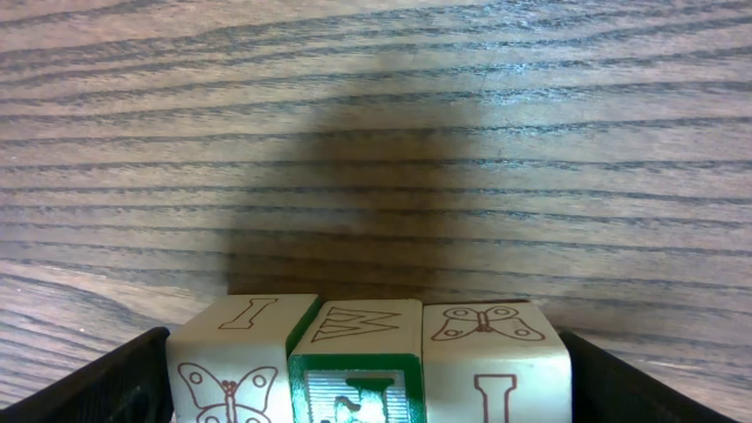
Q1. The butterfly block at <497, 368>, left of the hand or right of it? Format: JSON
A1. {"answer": "right"}

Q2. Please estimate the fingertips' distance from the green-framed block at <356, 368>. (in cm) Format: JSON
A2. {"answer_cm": 2.1}

